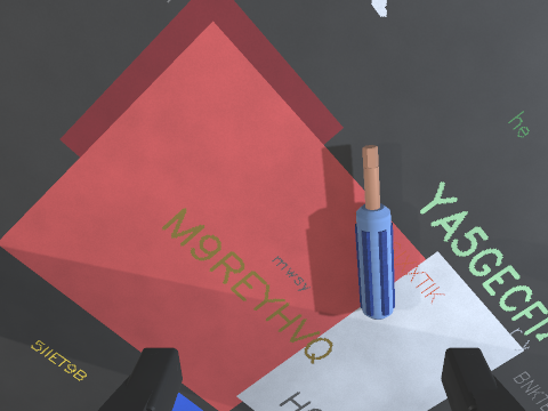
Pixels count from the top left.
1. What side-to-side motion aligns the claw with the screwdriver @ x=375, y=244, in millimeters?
Around 32 millimeters to the right.
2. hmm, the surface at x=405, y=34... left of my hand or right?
I'm going with right.
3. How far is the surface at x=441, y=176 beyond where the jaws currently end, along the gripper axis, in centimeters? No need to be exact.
Roughly 12 centimeters.
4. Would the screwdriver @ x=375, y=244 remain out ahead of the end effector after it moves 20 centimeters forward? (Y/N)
N
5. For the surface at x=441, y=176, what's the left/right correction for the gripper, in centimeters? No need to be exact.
7 centimeters to the right, approximately.
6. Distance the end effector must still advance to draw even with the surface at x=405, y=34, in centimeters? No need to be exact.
About 12 centimeters.
